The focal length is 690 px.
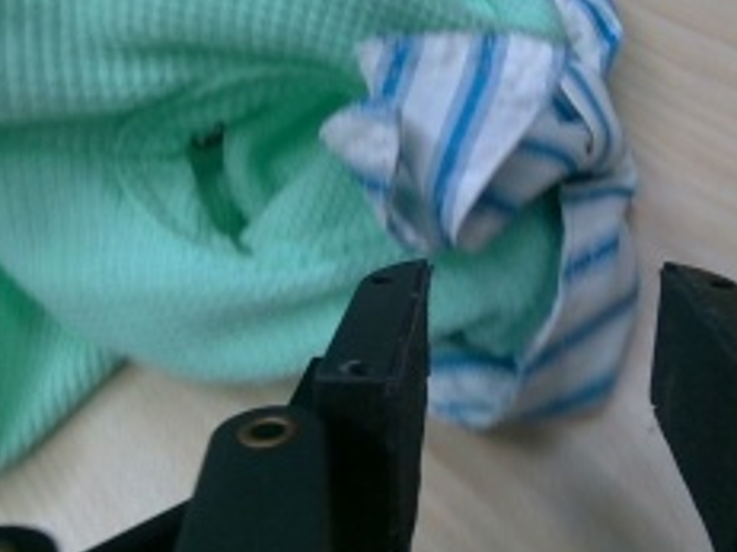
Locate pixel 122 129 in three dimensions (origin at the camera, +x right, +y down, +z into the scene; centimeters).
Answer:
(-5.3, -3.2, 16.1)

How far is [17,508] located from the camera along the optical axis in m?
0.158

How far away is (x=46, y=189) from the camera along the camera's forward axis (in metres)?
0.164

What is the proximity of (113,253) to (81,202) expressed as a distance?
0.014 meters

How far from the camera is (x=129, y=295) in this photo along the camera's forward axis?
157mm

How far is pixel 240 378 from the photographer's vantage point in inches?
6.05

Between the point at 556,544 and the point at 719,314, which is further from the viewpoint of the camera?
the point at 556,544

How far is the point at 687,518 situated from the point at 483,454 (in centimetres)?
4.1

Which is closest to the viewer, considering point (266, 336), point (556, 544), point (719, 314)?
point (719, 314)

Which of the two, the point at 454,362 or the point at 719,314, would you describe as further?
the point at 454,362

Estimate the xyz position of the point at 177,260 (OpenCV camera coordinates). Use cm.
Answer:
(-4.0, -0.3, 15.6)

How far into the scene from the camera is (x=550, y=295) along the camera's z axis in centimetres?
14.2

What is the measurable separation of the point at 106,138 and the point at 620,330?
0.120 meters

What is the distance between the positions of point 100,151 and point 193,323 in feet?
0.145

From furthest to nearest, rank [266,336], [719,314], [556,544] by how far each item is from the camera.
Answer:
[266,336], [556,544], [719,314]

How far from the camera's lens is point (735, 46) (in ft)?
0.579

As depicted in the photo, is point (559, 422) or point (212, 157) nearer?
point (559, 422)

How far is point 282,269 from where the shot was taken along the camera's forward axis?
0.471 ft

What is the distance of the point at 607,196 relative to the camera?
0.461 feet

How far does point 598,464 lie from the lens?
13.2 centimetres

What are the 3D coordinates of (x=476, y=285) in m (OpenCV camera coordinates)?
(0.022, 0.002, 0.137)

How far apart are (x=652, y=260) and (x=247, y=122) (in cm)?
9.7

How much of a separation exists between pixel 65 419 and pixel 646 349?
0.424 feet
